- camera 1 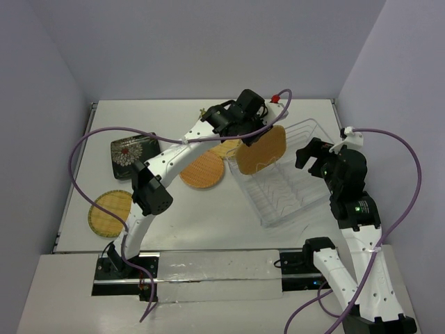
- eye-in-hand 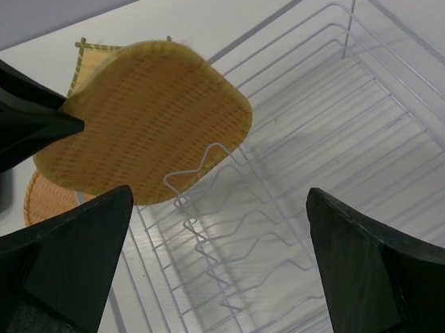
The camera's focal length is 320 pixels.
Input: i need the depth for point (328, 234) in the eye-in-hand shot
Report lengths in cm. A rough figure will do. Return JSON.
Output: {"estimate_cm": 12}
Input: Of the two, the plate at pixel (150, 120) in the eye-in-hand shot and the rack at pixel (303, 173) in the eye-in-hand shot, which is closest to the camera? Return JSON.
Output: {"estimate": "plate"}
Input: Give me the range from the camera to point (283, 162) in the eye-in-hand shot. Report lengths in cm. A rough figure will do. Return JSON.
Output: {"estimate_cm": 41}
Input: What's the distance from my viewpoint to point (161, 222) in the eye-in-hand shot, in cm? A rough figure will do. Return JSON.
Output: {"estimate_cm": 45}
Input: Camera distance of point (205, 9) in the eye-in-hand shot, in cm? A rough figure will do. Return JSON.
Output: {"estimate_cm": 54}
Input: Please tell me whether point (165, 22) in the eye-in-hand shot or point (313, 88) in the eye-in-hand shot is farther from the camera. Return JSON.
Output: {"estimate": "point (165, 22) in the eye-in-hand shot"}
